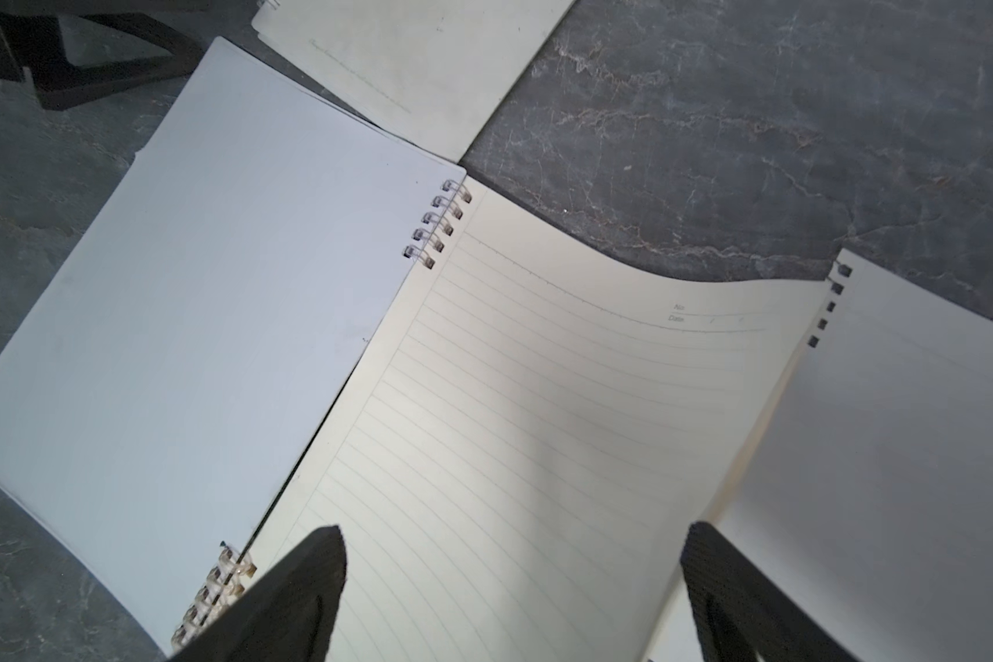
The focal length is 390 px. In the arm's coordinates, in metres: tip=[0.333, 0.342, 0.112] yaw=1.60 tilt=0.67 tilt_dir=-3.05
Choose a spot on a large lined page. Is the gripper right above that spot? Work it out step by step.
Large lined page: pixel (533, 431)
Going straight down, the gripper lands at: (523, 494)
Error right in the picture ≈ 0.005 m
Error up in the picture ≈ 0.028 m
Picture right, in the arm's axes = (cos(yaw), sin(yaw)) = (cos(1.60), sin(1.60)) = (-0.029, 1.000)
Picture up, in the arm's axes = (-sin(yaw), cos(yaw)) = (-1.000, -0.029)
Move = error right × picture right + error up × picture up = 0.005 × (-0.029, 1.000) + 0.028 × (-1.000, -0.029) = (-0.028, 0.004) m
Target = tip + move = (0.333, 0.342) + (-0.028, 0.004) = (0.305, 0.346) m
Length of the move = √((-0.028)² + 0.004²) = 0.028 m
Lined up (within 0.02 m)? 0.028 ≥ 0.02, so no
